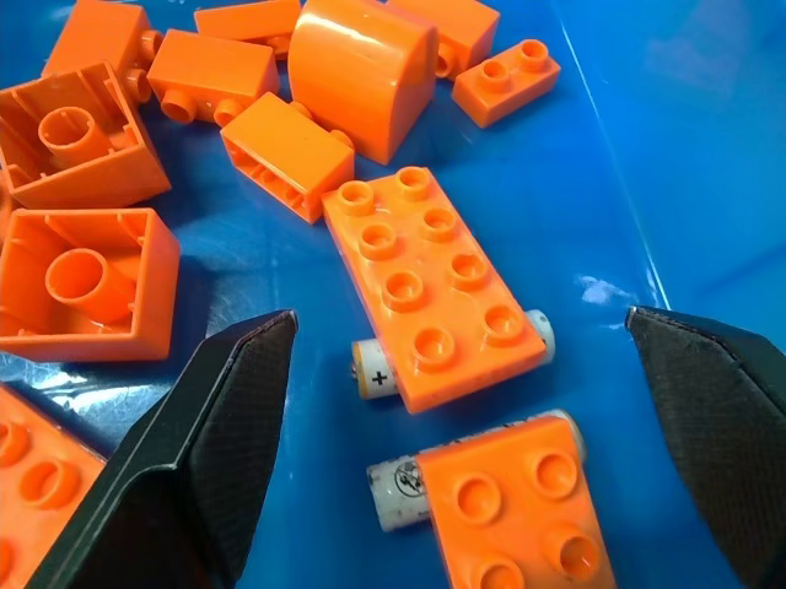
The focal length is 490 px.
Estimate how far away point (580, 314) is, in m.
0.126
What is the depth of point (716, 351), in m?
0.075
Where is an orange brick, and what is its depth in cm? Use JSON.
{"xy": [455, 331], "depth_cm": 10.2}
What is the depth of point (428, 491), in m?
0.089
